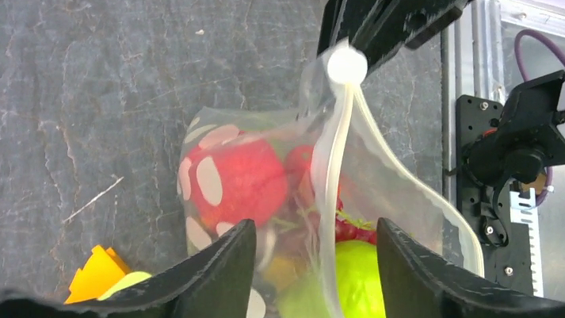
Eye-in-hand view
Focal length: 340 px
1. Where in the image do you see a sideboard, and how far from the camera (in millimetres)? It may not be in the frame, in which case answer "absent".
absent
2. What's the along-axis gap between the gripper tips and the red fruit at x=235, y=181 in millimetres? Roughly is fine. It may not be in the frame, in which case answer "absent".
47 mm.
